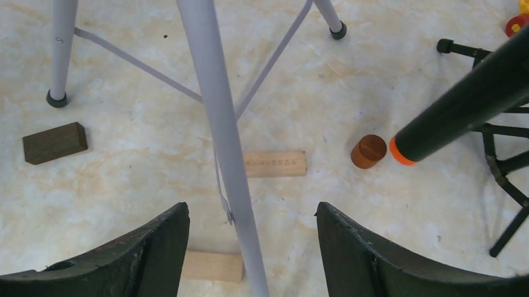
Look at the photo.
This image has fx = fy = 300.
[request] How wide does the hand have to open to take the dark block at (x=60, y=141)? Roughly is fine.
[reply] 3 cm
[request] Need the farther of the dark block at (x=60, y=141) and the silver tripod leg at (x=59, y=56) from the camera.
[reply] The dark block
